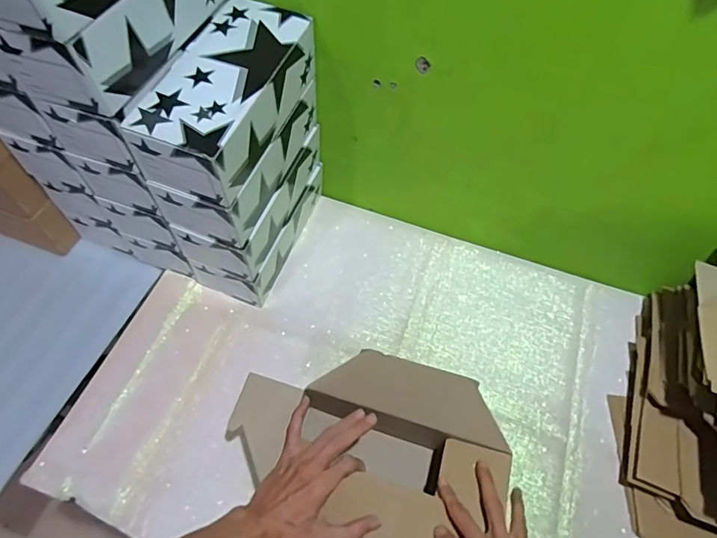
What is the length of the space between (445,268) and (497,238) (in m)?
0.104

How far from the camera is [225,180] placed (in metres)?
0.544

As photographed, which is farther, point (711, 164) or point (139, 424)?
point (139, 424)

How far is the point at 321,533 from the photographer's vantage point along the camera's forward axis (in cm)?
54.9

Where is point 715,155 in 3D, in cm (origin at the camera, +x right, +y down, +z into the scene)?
(44.2, -14.3, 62.0)

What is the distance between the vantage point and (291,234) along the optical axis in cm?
83.4

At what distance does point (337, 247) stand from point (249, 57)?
0.393 metres

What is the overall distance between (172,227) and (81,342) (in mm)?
278

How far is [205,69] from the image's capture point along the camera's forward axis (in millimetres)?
562

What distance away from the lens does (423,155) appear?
77.5cm

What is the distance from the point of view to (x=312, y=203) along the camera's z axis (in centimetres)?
89.3

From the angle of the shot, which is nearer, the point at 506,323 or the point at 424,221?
the point at 506,323

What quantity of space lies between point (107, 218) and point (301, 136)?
0.341 m

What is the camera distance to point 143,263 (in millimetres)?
862

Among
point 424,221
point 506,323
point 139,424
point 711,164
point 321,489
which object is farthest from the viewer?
point 424,221

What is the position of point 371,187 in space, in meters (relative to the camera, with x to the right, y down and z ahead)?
(0.023, -0.150, 0.877)

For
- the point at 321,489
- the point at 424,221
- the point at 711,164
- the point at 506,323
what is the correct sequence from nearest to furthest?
the point at 321,489 → the point at 711,164 → the point at 506,323 → the point at 424,221

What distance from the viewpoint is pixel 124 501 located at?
67.1 centimetres

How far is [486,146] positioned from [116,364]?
2.199 feet

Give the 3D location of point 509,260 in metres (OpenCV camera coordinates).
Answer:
(0.266, -0.017, 0.881)

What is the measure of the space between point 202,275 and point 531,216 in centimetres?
54.8

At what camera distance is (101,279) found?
2.795ft

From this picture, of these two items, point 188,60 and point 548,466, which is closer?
point 188,60
